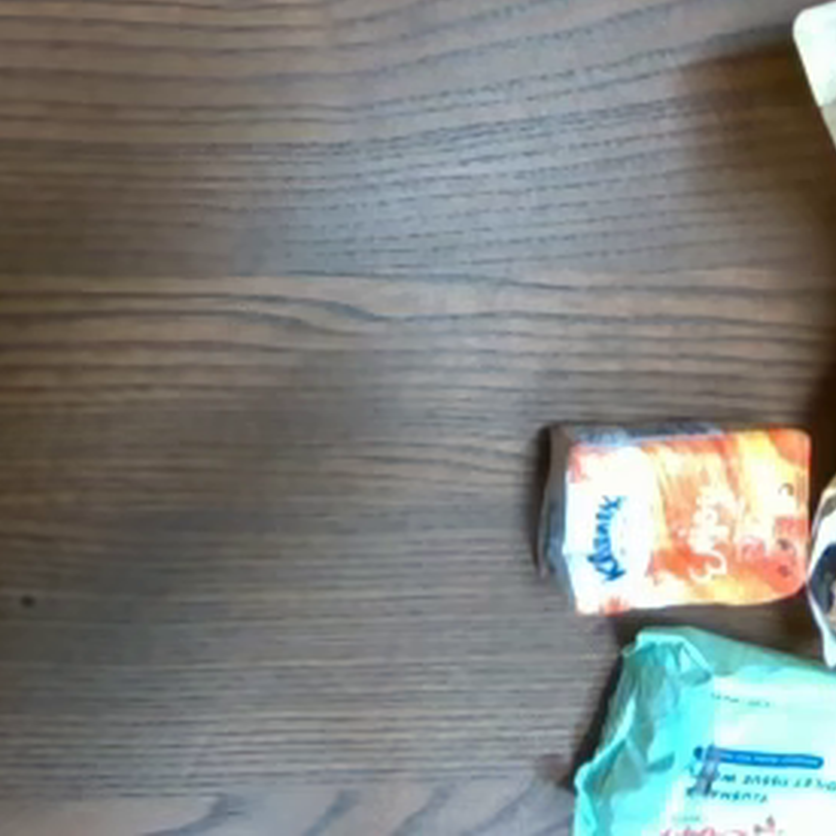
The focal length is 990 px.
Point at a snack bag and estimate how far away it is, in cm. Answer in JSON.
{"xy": [673, 500], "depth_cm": 29.0}
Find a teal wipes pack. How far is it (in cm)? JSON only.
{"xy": [722, 761], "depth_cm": 29.4}
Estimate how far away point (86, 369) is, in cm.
29.7
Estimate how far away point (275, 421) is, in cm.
30.3
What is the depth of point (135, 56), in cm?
29.4
